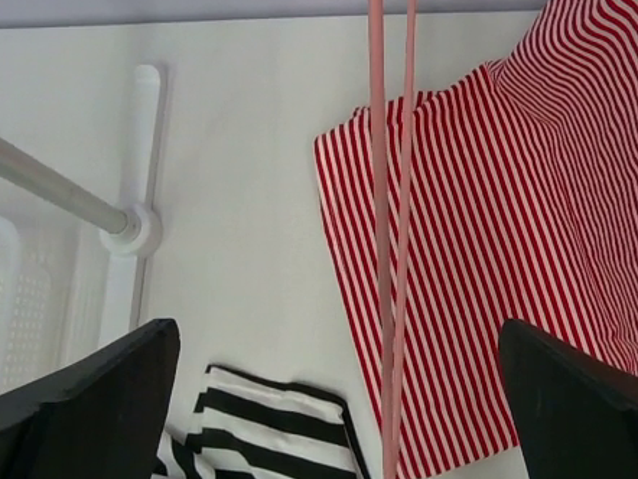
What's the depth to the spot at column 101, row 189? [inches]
Maybe 24.6in.
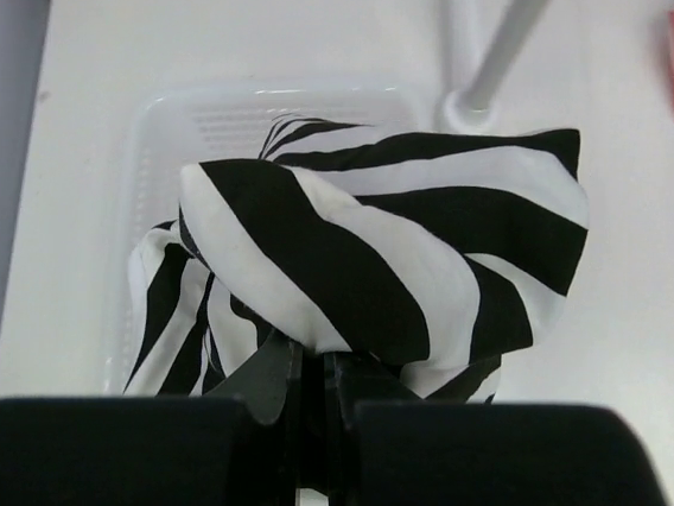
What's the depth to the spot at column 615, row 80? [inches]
Maybe 19.0in.
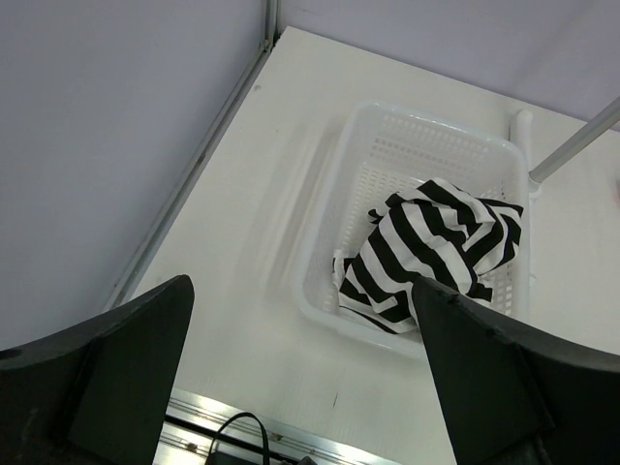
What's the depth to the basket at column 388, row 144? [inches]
Maybe 23.2in.
